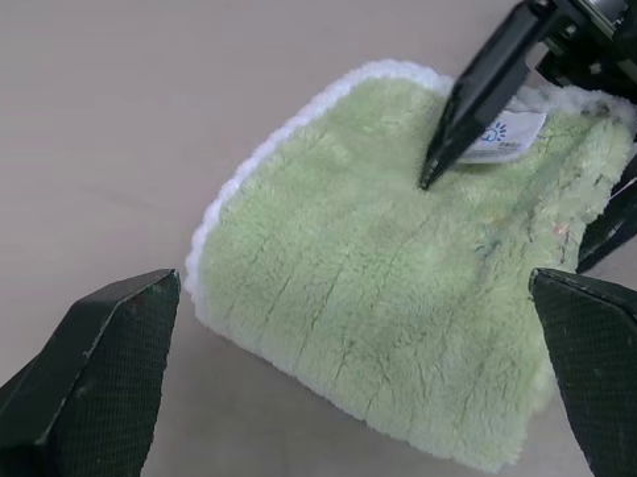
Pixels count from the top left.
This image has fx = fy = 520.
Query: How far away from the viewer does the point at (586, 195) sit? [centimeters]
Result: 16.1 centimeters, roughly.
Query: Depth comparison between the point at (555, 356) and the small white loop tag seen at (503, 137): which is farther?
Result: The small white loop tag seen at (503, 137) is further.
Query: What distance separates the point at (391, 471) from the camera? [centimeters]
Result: Maybe 14.3 centimeters.
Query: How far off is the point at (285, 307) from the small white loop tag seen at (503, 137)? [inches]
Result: Approximately 3.8 inches.
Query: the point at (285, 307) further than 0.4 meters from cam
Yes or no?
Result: no
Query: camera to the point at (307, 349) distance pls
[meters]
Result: That's 0.143 meters.
